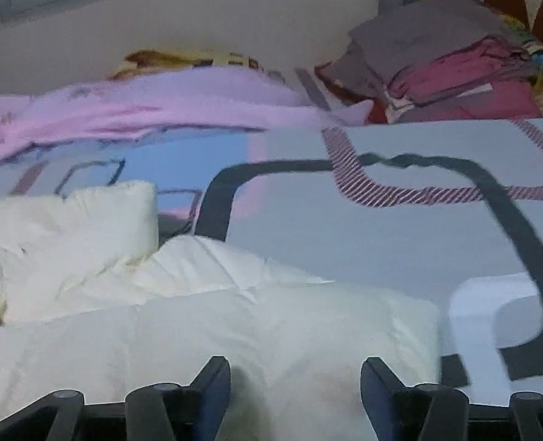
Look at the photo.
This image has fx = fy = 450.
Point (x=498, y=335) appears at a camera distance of 0.225 meters.
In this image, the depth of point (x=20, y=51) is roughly 1.524 meters.
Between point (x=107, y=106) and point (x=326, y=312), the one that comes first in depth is point (x=326, y=312).
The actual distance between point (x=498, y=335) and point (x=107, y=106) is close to 0.597 meters.
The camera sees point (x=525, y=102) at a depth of 1.044 meters.
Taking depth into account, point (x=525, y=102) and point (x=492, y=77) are 0.112 meters apart.
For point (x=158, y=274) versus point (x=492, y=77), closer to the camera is point (x=158, y=274).
